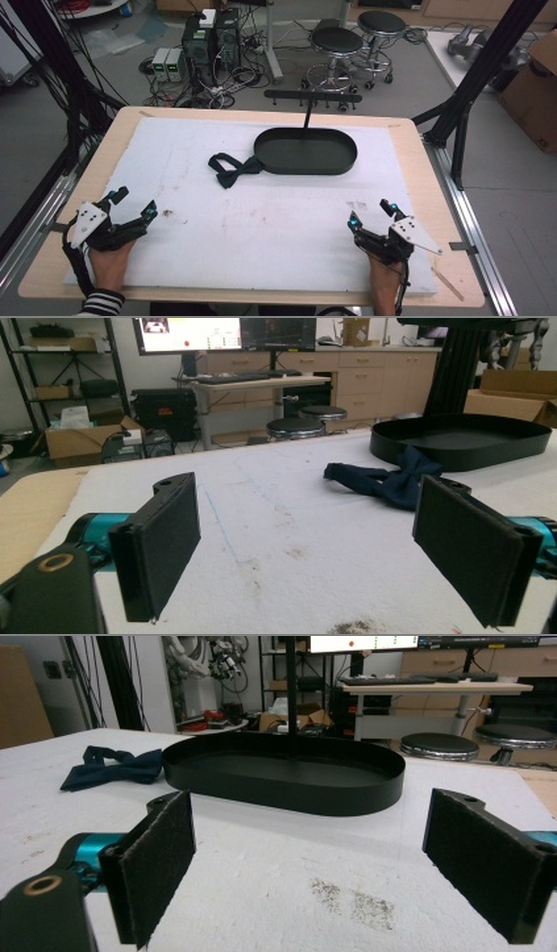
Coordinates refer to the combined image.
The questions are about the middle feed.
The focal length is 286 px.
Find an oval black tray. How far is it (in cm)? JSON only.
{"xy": [461, 439], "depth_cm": 48.2}
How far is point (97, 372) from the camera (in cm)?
263.6
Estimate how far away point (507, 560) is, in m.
0.062
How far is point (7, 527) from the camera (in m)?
0.277
